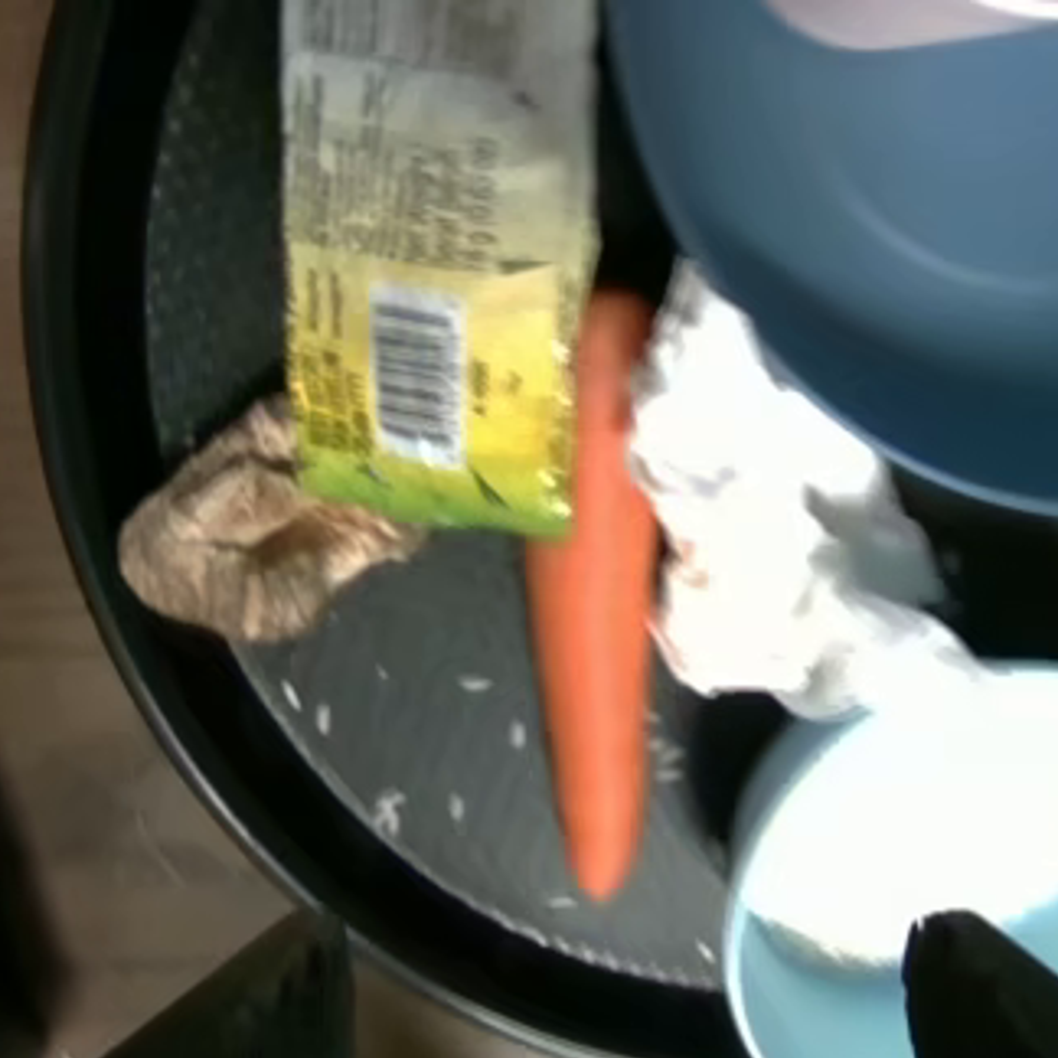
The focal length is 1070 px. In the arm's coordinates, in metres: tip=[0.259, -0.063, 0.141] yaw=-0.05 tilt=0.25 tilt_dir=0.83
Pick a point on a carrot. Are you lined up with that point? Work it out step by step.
Carrot: pixel (589, 569)
Spot straight below the gripper: (533, 588)
Gap right in the picture: about 0.011 m
Gap up in the picture: about 0.005 m
Picture right, in the arm's axes = (cos(yaw), sin(yaw)) = (cos(-0.05), sin(-0.05)) = (0.999, -0.050)
Picture up, in the arm's axes = (-sin(yaw), cos(yaw)) = (0.050, 0.999)
Move = gap right * picture right + gap up * picture up = 0.011 * (0.999, -0.050) + 0.005 * (0.050, 0.999) = (0.011, 0.004) m
Goal = tip + move = (0.259, -0.063) + (0.011, 0.004) = (0.270, -0.059) m
Distance to move = sqrt(0.011^2 + 0.004^2) = 0.012 m
Lined up (within 0.02 m)? 0.012 < 0.02, so yes
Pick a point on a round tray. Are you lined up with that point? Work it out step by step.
Round tray: pixel (155, 158)
Spot straight below the gripper: (533, 588)
Gap right in the picture: about -0.071 m
Gap up in the picture: about 0.084 m
Picture right, in the arm's axes = (cos(yaw), sin(yaw)) = (cos(-0.05), sin(-0.05)) = (0.999, -0.050)
Picture up, in the arm's axes = (-sin(yaw), cos(yaw)) = (0.050, 0.999)
Move = gap right * picture right + gap up * picture up = -0.071 * (0.999, -0.050) + 0.084 * (0.050, 0.999) = (-0.067, 0.087) m
Goal = tip + move = (0.259, -0.063) + (-0.067, 0.087) = (0.192, 0.024) m
Distance to move = sqrt((-0.067)^2 + 0.087^2) = 0.110 m
Lined up (within 0.02 m)? 0.110 >= 0.02, so no
